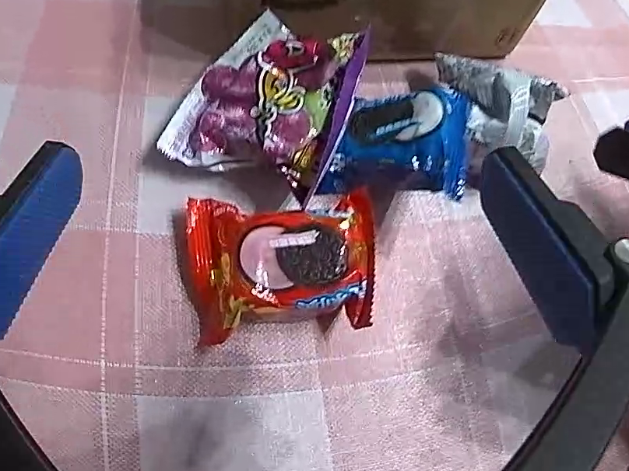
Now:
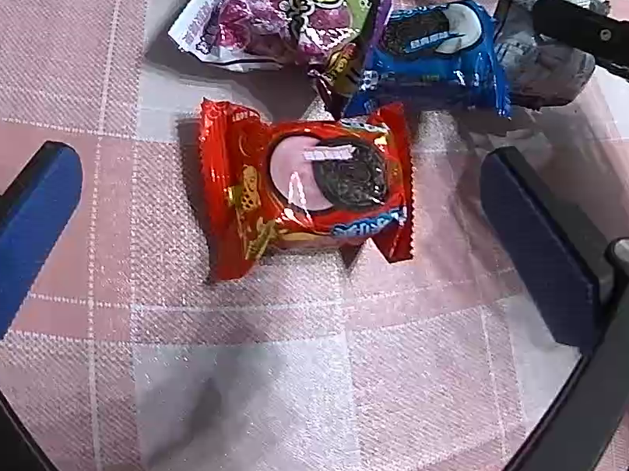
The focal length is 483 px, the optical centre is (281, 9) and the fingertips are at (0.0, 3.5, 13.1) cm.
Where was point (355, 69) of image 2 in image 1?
[319, 162]
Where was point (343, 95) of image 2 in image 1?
[309, 187]
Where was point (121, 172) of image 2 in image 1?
[125, 259]
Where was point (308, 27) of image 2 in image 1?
[271, 133]
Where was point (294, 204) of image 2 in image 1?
[260, 284]
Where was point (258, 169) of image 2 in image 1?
[231, 256]
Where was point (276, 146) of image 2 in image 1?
[246, 237]
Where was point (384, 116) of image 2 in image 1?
[352, 199]
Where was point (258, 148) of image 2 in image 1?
[232, 238]
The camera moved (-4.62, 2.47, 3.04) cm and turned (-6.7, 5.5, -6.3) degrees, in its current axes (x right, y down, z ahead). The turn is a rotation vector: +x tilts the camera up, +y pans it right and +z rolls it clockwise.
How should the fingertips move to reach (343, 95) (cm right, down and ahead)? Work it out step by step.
Match in image 1: (309, 187)
Lens distortion: small
Without the rotation = (309, 187) rotated by (6.7, -5.5, 6.3) degrees = (246, 125)
Disparity in x = 246 - 343 = -97 px
Pixels from centre = 246 - 281 = -35 px
Depth = (focal length × move right - pixels from centre × move ahead) / disparity = (483 × (-4.62) - (-35) × 3.04) / (-97) = (-2231.46 - (-106.4)) / (-97) = -2125.06 / (-97) = 21.9 cm
Right of the camera = (x - centre x) × depth / focal length = (343 - 281) × 21.9 / 483 = 2.8 cm
Down from the camera = (y - centre y) × depth / focal length = (95 - 9) × 21.9 / 483 = 3.9 cm
Offset = (right, down, depth) - fingertips = (2.8, 3.9, 21.9) - (0.0, 3.5, 13.1) = (2.8, 0.4, 8.8) cm
Between the fingers? no
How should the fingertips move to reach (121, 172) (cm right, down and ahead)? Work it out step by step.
Match in image 1: (125, 259)
Lens distortion: too large to triangulate
Depth by eye ≈ 19.1 cm
Right of the camera ≈ -6.9 cm
Down from the camera ≈ 7.0 cm
Offset = (right, down, depth) - fingertips = (-6.9, 7.0, 19.1) - (0.0, 3.5, 13.1) = (-6.9, 3.5, 6.0) cm
Between the fingers? no
